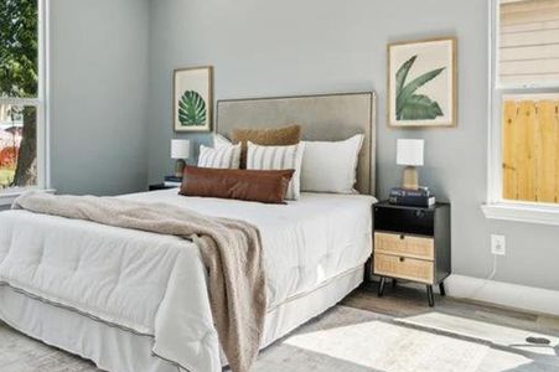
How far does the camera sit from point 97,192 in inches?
225

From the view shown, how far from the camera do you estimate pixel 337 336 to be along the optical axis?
3.71 meters

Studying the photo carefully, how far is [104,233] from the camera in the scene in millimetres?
3167

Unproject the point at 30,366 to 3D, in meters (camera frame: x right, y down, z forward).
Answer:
(-1.28, 0.92, 3.16)

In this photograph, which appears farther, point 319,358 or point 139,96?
point 139,96

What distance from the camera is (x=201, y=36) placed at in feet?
19.1

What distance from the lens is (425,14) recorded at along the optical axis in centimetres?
453

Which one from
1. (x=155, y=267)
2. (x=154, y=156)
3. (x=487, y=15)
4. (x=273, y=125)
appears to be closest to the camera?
(x=155, y=267)

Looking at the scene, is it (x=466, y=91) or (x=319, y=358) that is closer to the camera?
(x=319, y=358)

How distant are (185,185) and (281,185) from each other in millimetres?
785

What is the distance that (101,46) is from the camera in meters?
5.65

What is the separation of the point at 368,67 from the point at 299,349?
2.32 metres

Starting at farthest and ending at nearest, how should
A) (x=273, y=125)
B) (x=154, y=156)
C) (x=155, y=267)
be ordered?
(x=154, y=156) → (x=273, y=125) → (x=155, y=267)

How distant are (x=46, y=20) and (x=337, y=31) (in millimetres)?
2540

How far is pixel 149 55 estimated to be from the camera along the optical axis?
20.5ft

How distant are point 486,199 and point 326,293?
131 centimetres

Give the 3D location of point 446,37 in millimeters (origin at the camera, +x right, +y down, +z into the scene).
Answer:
(1196, -1073, 4445)

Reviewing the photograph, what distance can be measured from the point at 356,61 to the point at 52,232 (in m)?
2.72

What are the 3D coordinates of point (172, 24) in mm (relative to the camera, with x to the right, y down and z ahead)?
(-1084, -1647, 6025)

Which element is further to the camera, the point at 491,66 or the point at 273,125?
the point at 273,125

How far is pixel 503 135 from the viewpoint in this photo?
4.39m

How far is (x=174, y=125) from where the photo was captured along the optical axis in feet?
20.0

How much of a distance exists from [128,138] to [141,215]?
2906mm
